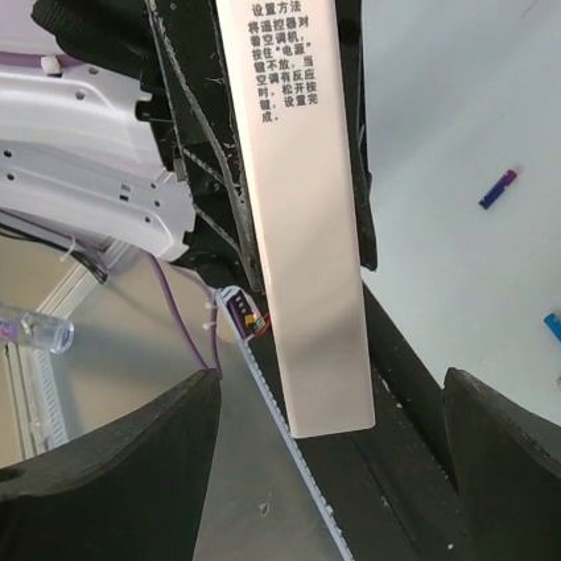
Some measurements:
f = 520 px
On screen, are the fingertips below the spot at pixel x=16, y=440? No.
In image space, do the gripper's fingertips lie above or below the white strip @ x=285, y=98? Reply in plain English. The gripper's fingertips appear below the white strip @ x=285, y=98 in the 2D image.
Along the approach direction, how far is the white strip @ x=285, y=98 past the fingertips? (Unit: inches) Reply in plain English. Roughly 2 in ahead of the tips.
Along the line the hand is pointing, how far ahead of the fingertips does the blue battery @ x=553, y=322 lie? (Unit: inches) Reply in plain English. The blue battery @ x=553, y=322 is 7 in ahead.
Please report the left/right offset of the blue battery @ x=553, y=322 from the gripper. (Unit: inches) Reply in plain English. Looks like 7 in to the right.
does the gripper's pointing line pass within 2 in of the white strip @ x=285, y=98 no
